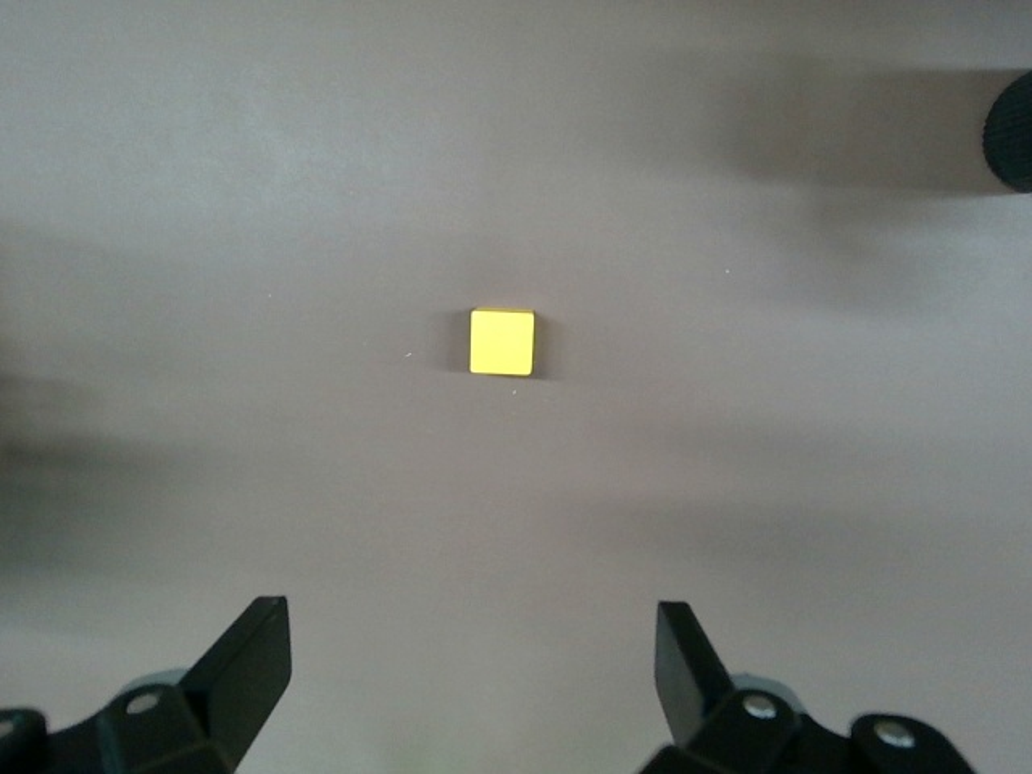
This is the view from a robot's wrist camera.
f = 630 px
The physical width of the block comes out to 5 cm.
